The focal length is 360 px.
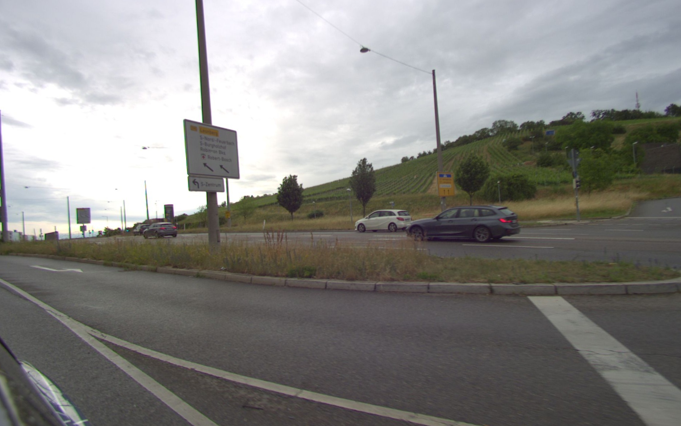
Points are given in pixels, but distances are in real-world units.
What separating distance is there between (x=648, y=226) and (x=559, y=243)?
417 inches

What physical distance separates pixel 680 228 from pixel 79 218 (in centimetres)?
8093

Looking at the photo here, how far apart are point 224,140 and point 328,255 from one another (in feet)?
21.1

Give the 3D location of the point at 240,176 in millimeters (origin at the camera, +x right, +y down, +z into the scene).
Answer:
(-3769, -1347, 13614)

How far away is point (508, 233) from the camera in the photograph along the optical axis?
13.4 m

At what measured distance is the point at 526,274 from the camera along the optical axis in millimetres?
6825

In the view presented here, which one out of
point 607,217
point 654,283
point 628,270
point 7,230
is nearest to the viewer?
point 654,283

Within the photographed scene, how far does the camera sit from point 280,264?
30.6ft

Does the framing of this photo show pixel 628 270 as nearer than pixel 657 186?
Yes

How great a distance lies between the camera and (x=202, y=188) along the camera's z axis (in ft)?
39.7

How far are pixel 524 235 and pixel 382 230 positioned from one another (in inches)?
493

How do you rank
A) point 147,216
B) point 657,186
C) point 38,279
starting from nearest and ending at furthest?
point 38,279 < point 657,186 < point 147,216

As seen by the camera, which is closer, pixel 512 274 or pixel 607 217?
pixel 512 274

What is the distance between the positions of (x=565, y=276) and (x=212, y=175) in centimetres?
1067

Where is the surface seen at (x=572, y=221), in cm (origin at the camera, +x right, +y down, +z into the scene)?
(1551, 54, 2433)

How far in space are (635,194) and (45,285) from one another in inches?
2119

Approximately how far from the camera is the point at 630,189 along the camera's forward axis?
5122 cm

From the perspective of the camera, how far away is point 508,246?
12.6 m

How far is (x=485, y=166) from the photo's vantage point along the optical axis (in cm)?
3332

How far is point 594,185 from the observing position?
134ft

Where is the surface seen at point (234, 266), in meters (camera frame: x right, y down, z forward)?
(-2.67, 1.30, 9.11)

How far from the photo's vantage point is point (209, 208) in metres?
69.5

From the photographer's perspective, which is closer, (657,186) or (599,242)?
(599,242)
